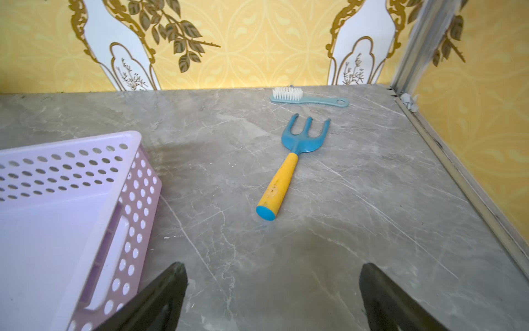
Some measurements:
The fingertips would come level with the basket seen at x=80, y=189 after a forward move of 6.0 in.
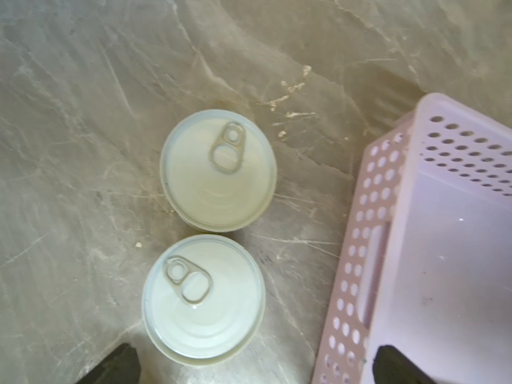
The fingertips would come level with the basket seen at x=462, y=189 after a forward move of 7.7 in.
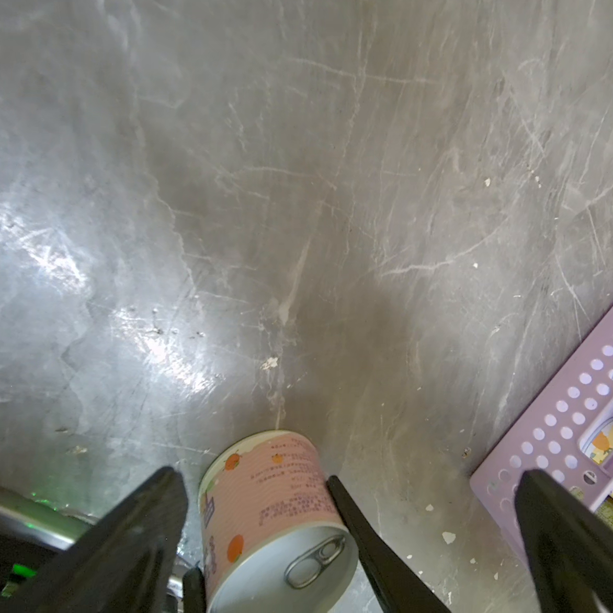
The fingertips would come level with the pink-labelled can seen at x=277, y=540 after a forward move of 1.1 in.
